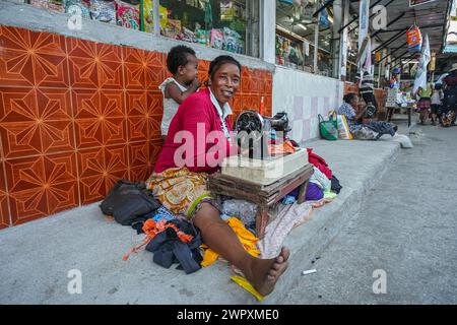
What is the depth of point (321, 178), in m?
2.756
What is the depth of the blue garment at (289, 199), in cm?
252.9
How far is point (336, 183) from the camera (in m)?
2.938
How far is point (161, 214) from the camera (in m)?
2.156
